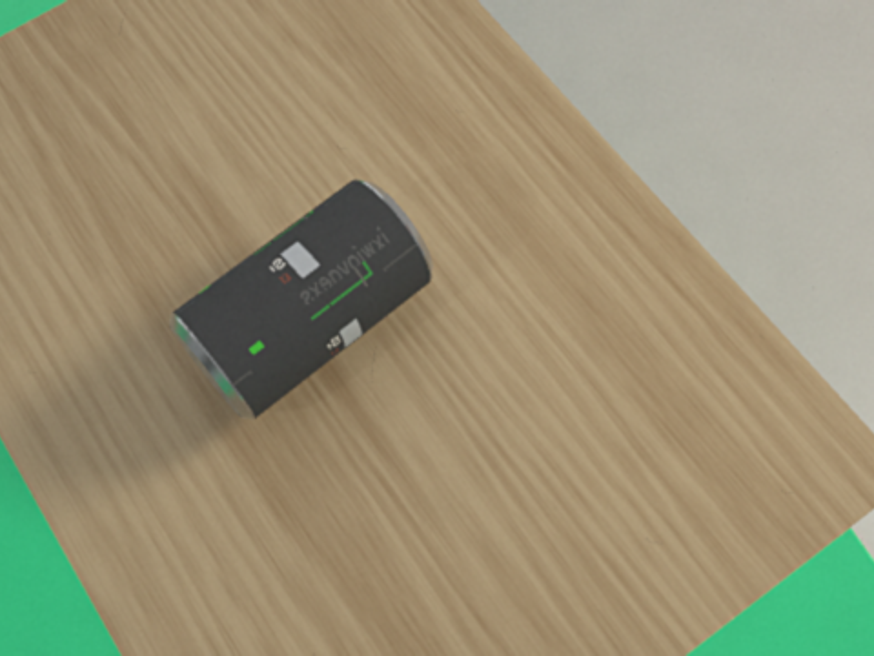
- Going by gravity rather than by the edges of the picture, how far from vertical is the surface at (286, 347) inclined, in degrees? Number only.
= 40
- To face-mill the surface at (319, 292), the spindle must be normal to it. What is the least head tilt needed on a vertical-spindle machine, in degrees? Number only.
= 29
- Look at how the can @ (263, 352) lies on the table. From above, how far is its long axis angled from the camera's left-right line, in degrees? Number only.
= 40
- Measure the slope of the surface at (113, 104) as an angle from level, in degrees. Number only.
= 0
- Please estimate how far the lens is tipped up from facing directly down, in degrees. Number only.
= 23
